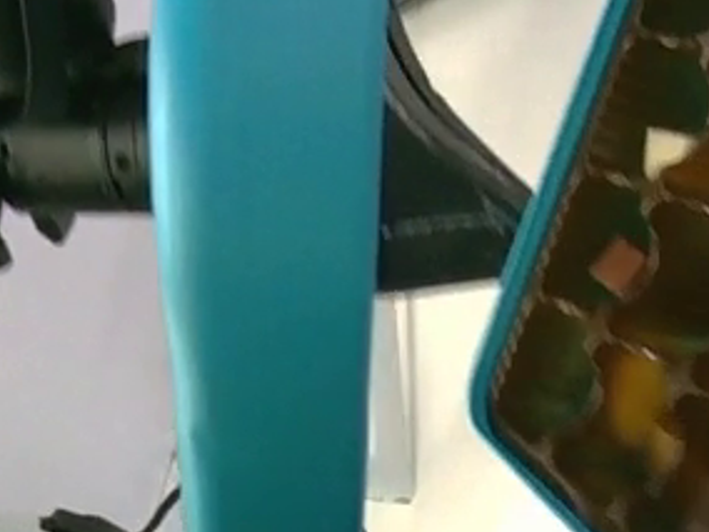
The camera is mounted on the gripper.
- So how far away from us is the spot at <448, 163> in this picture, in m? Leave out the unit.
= 0.361
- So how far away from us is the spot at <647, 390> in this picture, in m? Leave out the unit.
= 0.296
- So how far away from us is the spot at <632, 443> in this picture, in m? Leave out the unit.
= 0.293
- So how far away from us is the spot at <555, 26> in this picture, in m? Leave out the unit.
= 0.502
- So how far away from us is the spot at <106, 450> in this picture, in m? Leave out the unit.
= 0.948
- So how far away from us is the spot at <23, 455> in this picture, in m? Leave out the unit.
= 0.926
